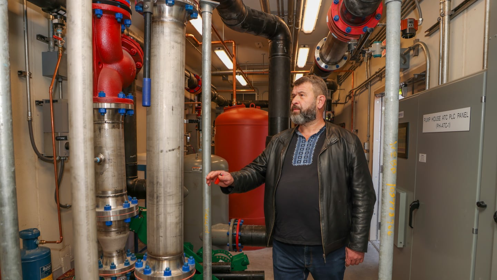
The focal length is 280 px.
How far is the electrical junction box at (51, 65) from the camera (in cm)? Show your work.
Edge pixels: (57, 51), (57, 78)
Actual size: about 21.1 cm
Apparent size = 78 - 51 = 27 px
Depth = focal length * actual size / apparent size = 280 * 21.1 / 27 = 218.8 cm
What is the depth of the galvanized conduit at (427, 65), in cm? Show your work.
Edge pixels: (403, 51), (429, 87)
Actual size: about 36.7 cm
Apparent size = sqrt((429 - 403)^2 + (87 - 51)^2) = 44 px
Depth = focal length * actual size / apparent size = 280 * 36.7 / 44 = 233.5 cm
